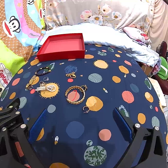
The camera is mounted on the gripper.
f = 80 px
> Can you tell how far the pale blue pillow near 99,35 is from the camera? I need it in centimeters. Roughly is fine.
It's roughly 67 centimeters from the lens.
> Work out how far the empty red box near 62,46 is from the surface at 114,74. I need it in centimeters. Roughly is fine.
Around 35 centimeters.
> For my depth test, please say which of the surface at 114,74 and the empty red box near 62,46 is the farther object.
the empty red box near 62,46
> Ranking the surface at 42,39 and the surface at 28,57 by distance from the camera, which comes out farther?
That would be the surface at 42,39.
> Estimate the distance from the camera to the surface at 28,40. I need it in centimeters. Roughly is fine.
About 45 centimeters from the camera.
> Measure how far the surface at 42,39 and the pale blue pillow near 99,35 are from each other. I need it in centimeters. Roughly is fine.
Just about 53 centimeters.
